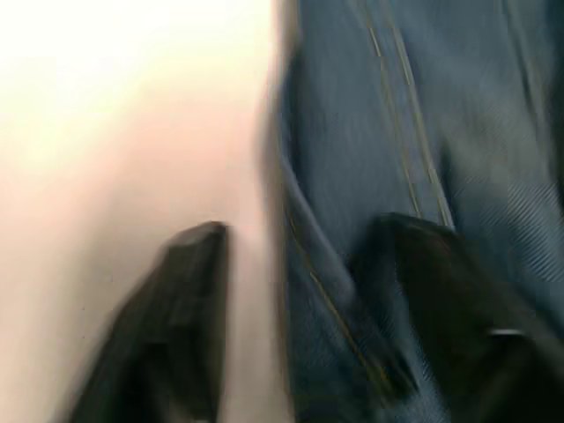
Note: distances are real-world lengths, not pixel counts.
Operator: Kindly provide the distance between the point at (239, 147) and the point at (364, 25).
Robot: 5.9 centimeters
Operator: From the point at (303, 297), how far is the point at (193, 407)?
Robot: 4.0 centimeters
Operator: How far does the camera sit from the point at (193, 407)?
Robot: 6.4 centimeters
Operator: what depth is the point at (77, 272) at
Robot: 9.5 centimeters
Operator: Tell me if the point at (239, 147) is nearer to the camera than 6 centimeters. Reply YES or NO.
Robot: NO
Operator: Please compute the straight-line distance between the point at (487, 77) and the point at (77, 272).
Robot: 13.8 centimeters
Operator: What's the distance from my viewpoint to the point at (521, 264)?
Robot: 9.1 centimeters
